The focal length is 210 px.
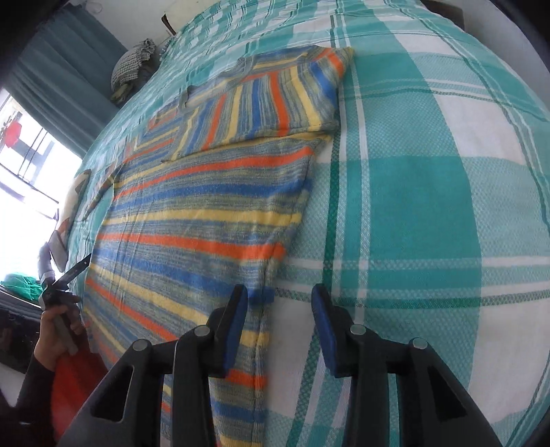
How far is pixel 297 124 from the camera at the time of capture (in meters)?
0.158

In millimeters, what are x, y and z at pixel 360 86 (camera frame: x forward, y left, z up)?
(150, -78, 139)

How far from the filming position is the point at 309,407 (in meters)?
0.088

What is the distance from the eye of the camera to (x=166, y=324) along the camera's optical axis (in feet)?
0.462

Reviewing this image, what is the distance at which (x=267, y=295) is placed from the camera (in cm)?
11.8

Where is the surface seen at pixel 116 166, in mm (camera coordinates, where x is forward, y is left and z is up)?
(361, 373, 159)

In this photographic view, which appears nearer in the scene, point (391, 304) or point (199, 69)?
point (391, 304)

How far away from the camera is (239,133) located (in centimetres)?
18.7

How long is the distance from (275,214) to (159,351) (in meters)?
0.105

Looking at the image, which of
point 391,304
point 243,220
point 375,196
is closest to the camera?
point 391,304

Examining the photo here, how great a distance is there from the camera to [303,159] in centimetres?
14.4

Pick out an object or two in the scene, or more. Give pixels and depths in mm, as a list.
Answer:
- teal plaid bedspread (429,192): 100 mm
- striped knit sweater (206,220): 160 mm

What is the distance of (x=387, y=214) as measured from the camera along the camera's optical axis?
0.110 meters

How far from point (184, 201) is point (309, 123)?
0.130 metres

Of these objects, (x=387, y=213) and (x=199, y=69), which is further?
(x=199, y=69)

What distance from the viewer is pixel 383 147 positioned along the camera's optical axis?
0.405 ft

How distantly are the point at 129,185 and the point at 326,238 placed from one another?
1.080ft

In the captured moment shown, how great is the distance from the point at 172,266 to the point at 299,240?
10.6 centimetres
